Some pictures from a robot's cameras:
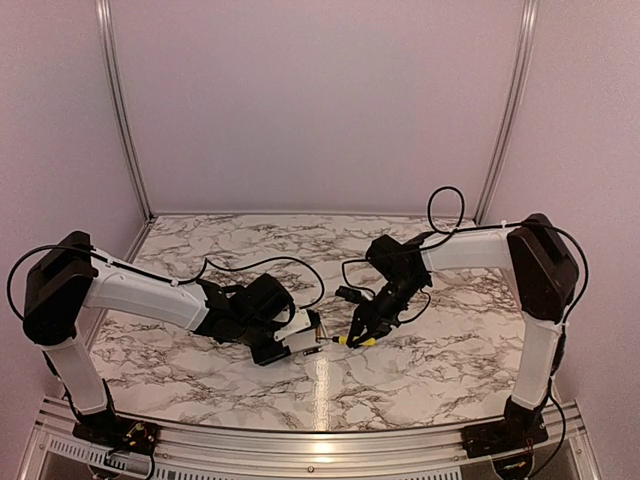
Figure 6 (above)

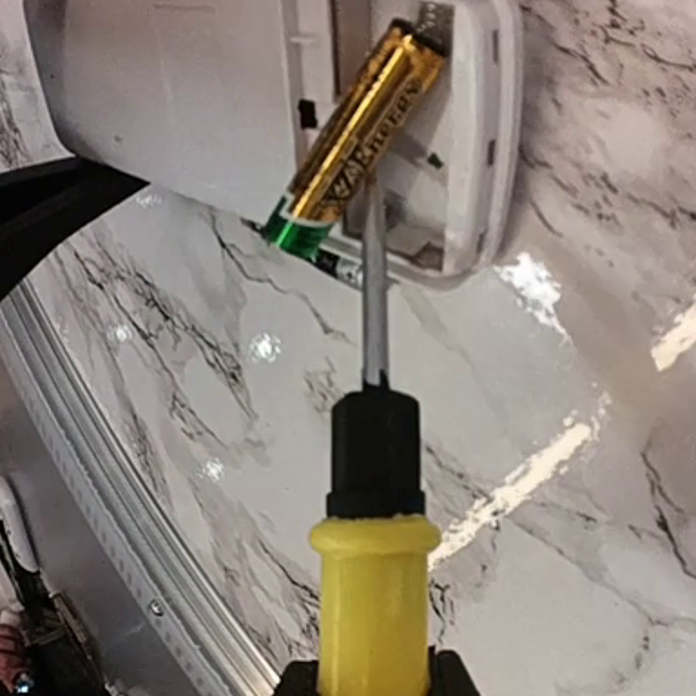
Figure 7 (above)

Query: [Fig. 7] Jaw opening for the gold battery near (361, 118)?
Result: 10 mm.
